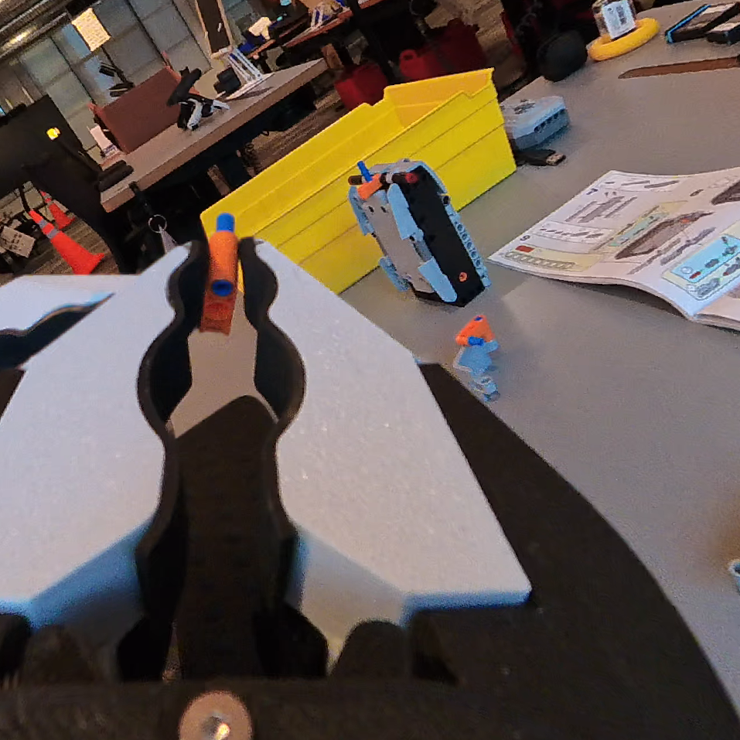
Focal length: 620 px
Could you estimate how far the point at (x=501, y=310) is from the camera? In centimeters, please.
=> Depth: 46.2 cm.
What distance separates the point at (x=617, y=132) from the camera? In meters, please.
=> It's about 0.600 m away.
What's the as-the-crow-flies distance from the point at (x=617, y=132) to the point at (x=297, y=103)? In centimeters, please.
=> Best guess: 146.0 cm.
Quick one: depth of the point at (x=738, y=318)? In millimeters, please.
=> Estimated at 351 mm.
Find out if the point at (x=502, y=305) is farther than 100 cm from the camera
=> no
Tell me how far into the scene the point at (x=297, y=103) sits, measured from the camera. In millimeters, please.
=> The camera is 1846 mm from the point at (x=297, y=103).
